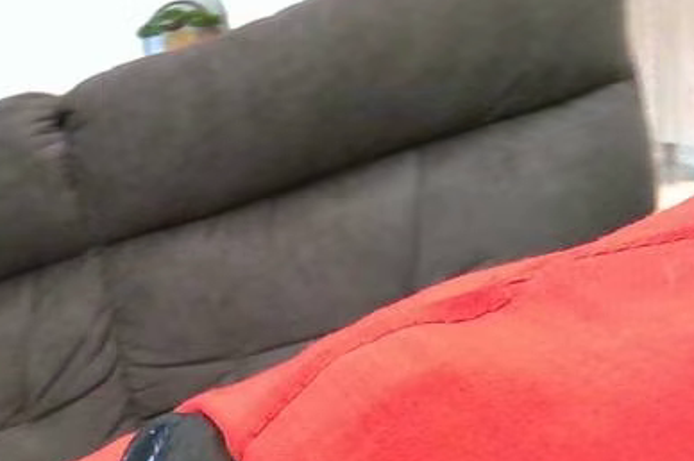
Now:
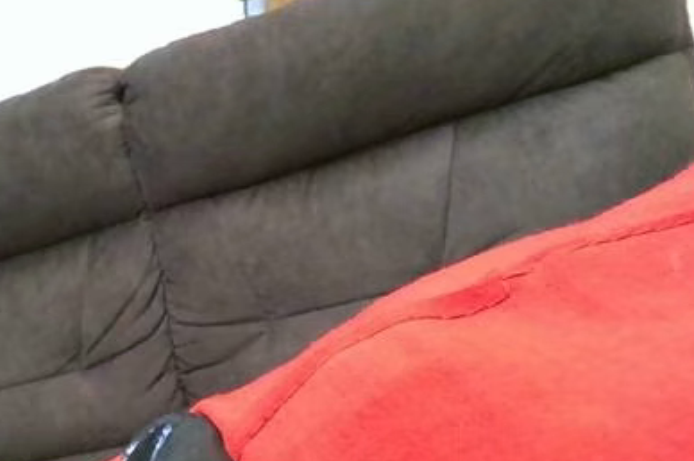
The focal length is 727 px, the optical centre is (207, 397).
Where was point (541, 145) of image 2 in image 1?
[506, 171]
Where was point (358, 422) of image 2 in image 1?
on the gripper
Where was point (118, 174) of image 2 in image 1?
[64, 206]
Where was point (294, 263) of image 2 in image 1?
[261, 297]
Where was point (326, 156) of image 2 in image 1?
[289, 184]
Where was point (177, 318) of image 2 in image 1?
[135, 360]
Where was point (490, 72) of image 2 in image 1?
[454, 97]
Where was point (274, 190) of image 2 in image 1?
[236, 220]
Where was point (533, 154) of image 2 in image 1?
[500, 180]
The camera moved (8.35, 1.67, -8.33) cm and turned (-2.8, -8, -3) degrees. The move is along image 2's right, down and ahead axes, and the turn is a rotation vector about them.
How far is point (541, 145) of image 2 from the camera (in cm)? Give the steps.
In image 1: (506, 171)
Lens distortion: small
Without the rotation = (506, 171) rotated by (2.8, 8, 3) degrees = (653, 133)
Parallax in x = 653 − 541 = 112 px
Pixels from centre = 653 − 207 = 446 px
Depth = (focal length × move right − pixels from centre × move ahead) / parallax = (727 × 8.35 − 446 × (-8.33)) / 112 = (6070.45 − (-3715.18)) / 112 = 9785.63 / 112 = 87.4 cm
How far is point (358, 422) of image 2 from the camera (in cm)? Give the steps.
In image 1: it moves with the camera, so can't triangulate
Depth ≈ 6.5 cm
